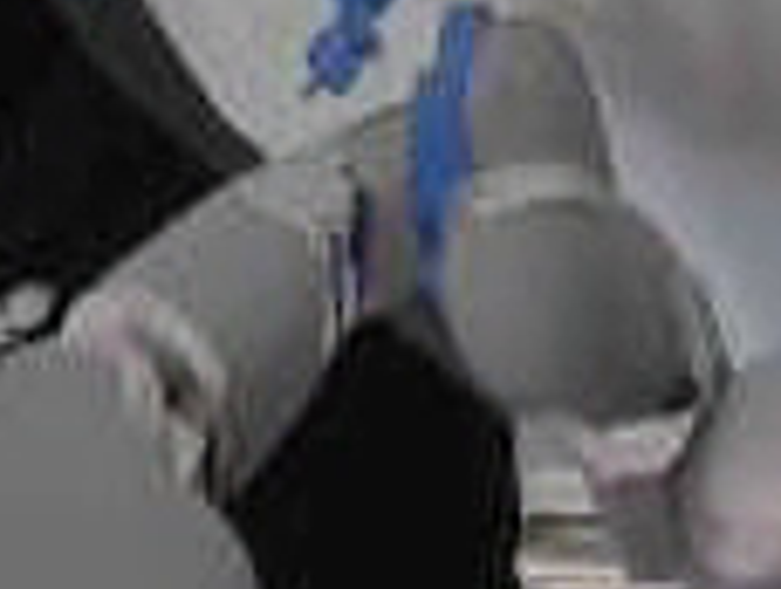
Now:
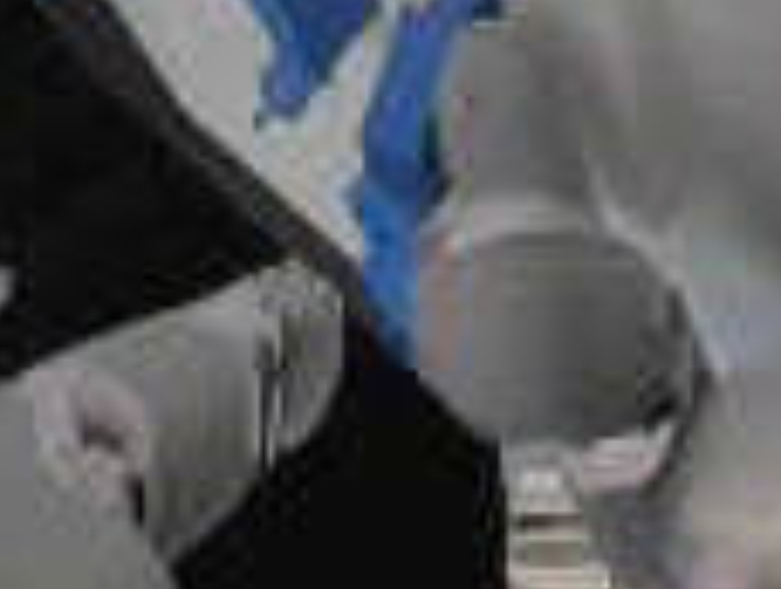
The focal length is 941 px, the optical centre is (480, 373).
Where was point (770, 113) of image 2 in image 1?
out of view
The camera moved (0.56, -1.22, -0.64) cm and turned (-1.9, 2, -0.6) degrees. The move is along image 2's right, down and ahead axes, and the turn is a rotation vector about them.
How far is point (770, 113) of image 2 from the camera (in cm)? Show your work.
In image 1: out of view, so can't triangulate
Depth by eye ≈ 11.3 cm
